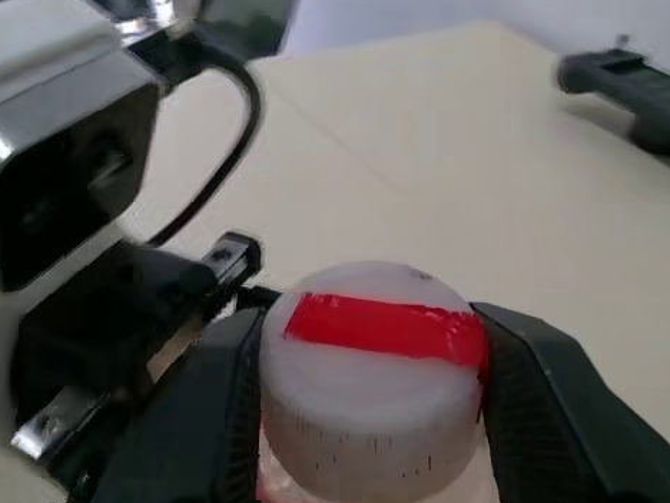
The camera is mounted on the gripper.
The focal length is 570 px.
* **front-most of point (169,318), point (231,453):** point (231,453)
* **measured depth of point (179,323) (centimeters):** 14.0
* **viewer distance to point (148,356) (centimeters):** 13.0
* **point (397,493) distance from viewpoint (centimeters):** 8.3
* **far object point (569,72) vs point (10,73):** point (569,72)
* **3D distance between point (179,323) and point (569,72) (centimeters):** 56.9
